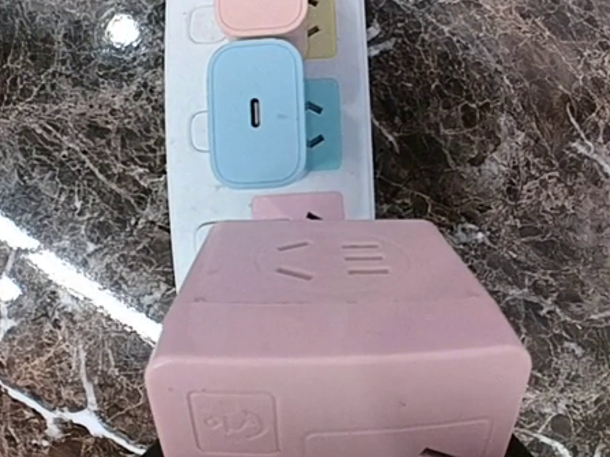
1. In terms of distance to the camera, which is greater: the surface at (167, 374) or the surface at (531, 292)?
the surface at (531, 292)
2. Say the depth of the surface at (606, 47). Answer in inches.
7.6 in
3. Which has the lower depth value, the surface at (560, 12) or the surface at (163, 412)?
the surface at (163, 412)
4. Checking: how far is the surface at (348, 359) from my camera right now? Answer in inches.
2.5 in
